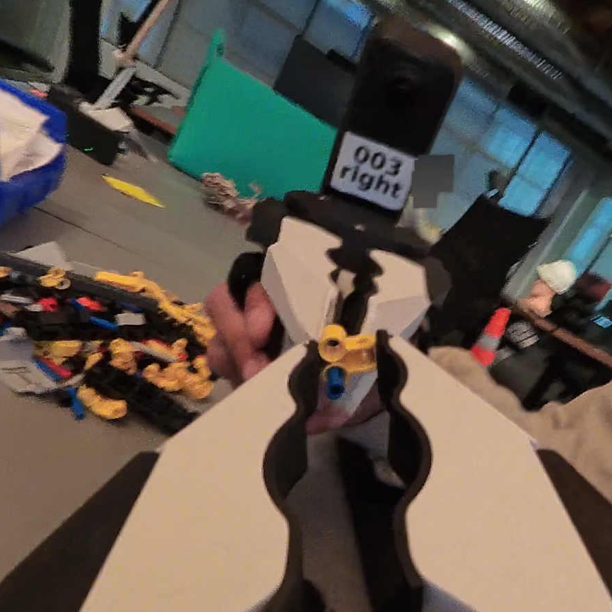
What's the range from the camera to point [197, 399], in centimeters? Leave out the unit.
41
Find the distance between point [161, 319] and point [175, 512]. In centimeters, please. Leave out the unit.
39
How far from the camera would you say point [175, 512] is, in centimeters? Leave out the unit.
8
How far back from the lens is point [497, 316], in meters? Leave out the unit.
2.12
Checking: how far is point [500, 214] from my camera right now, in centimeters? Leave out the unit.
140
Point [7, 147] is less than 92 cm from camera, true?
yep
